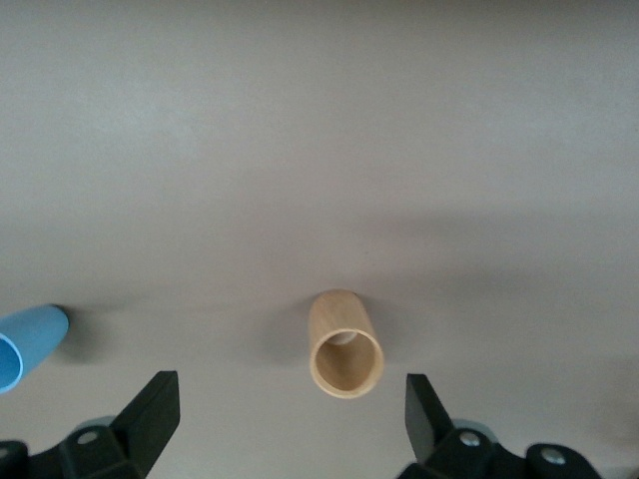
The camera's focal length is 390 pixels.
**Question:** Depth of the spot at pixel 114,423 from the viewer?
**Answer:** Close to 11.3 cm.

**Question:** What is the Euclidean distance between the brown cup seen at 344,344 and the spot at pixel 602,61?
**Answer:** It comes to 47.8 cm.

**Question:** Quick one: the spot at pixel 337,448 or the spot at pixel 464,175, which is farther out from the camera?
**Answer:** The spot at pixel 337,448 lies farther out.

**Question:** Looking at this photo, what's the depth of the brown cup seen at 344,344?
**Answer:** Approximately 51.6 cm.

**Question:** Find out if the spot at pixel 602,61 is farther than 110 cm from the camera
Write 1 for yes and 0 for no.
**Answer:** 0

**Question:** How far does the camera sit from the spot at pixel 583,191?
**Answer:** 50.3 cm from the camera.

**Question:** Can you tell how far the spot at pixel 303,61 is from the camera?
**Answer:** Depth: 46.1 cm.

